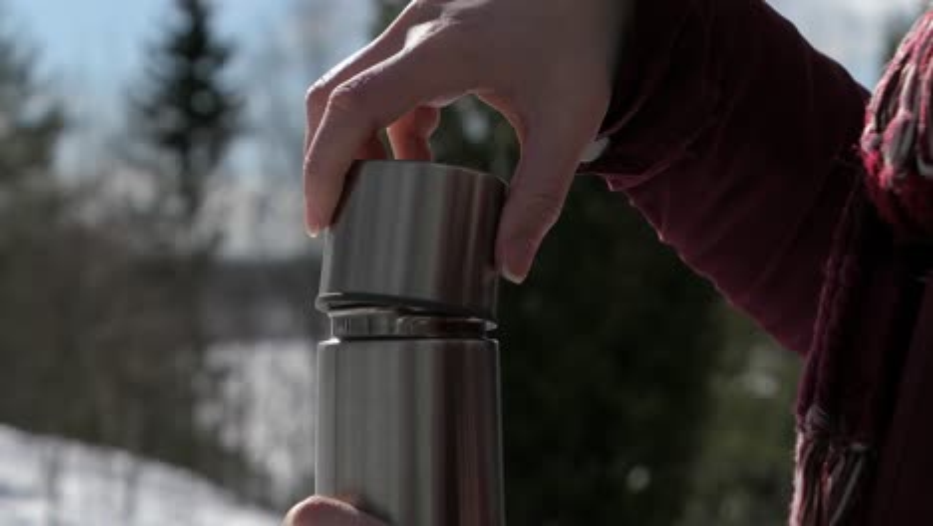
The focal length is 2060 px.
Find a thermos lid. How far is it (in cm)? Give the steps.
Position in the image: (413, 240)
Opposite edges: (323, 256), (497, 226)
Apparent size = sqrt((497 - 323)**2 + (256 - 226)**2) = 177 px
Physical size ~ 6.8 cm
Depth = focal length * physical size / apparent size = 2060 * 6.8 / 177 = 79.1 cm
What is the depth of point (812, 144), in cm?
98.7
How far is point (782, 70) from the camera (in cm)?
98.5
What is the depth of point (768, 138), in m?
0.982
